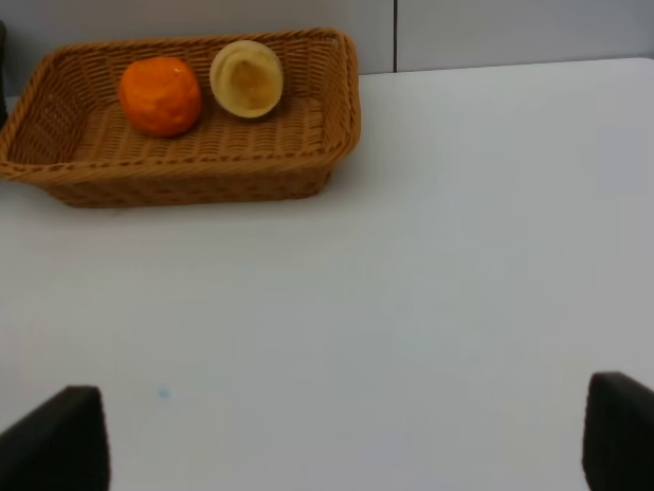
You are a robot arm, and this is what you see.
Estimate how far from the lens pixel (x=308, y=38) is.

595 mm

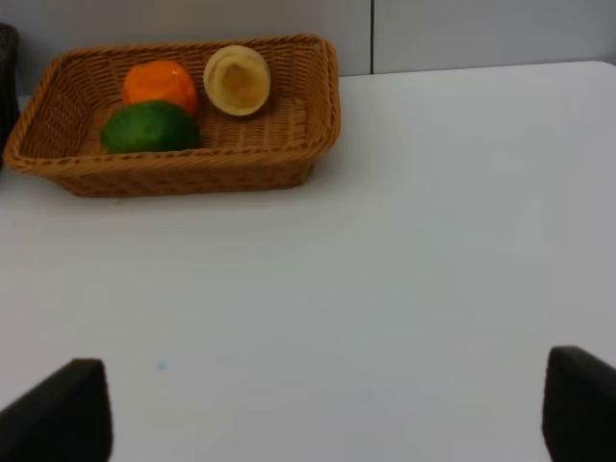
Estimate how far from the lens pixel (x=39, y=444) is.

92 mm

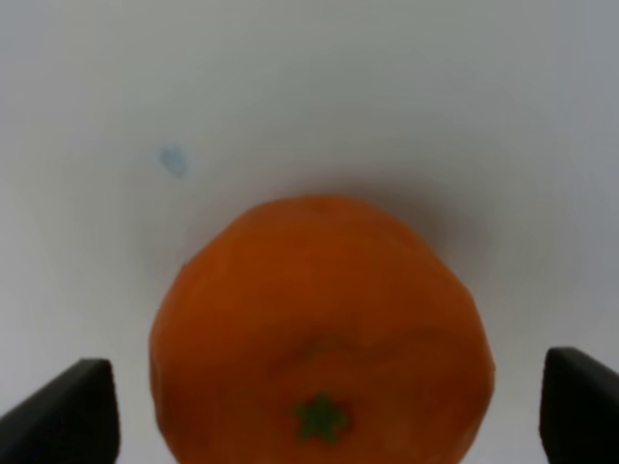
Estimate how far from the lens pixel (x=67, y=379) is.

105 mm

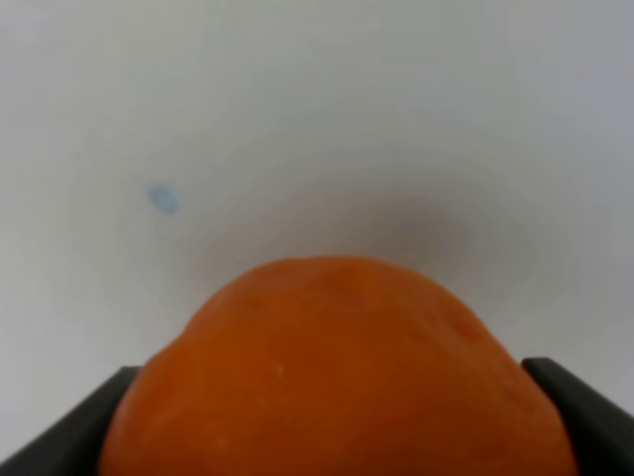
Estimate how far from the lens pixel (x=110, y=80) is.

143 mm

